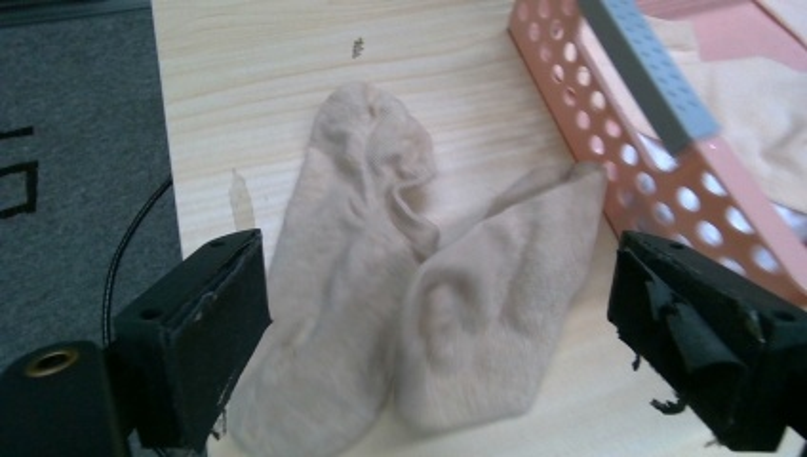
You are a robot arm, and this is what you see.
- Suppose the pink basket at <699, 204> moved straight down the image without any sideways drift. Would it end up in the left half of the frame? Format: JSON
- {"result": "no"}
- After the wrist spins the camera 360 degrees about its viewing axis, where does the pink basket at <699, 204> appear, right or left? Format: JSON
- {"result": "right"}
